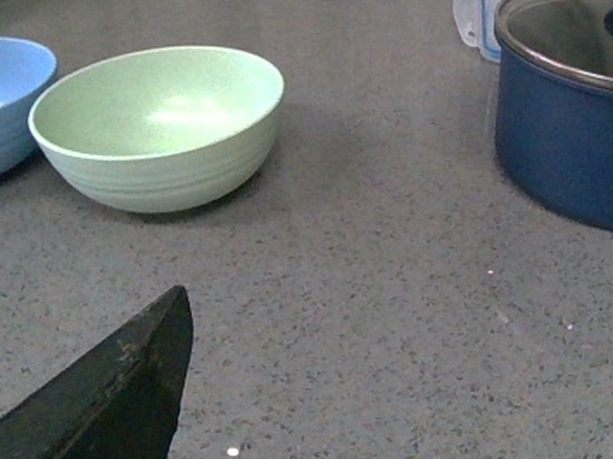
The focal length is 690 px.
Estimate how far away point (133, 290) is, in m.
0.332
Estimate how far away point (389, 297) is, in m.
0.328
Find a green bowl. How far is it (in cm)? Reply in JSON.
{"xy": [156, 130], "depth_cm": 44.1}
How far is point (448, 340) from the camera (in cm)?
30.4
